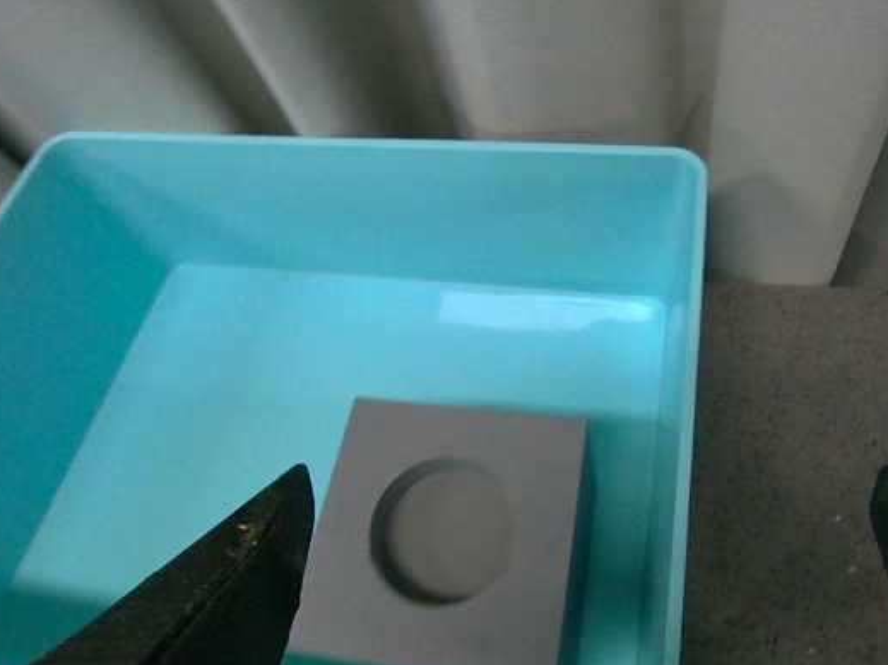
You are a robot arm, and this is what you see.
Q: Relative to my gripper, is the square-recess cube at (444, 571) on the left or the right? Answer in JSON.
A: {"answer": "left"}
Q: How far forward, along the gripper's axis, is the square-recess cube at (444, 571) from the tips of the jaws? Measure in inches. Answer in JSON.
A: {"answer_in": 3.3}
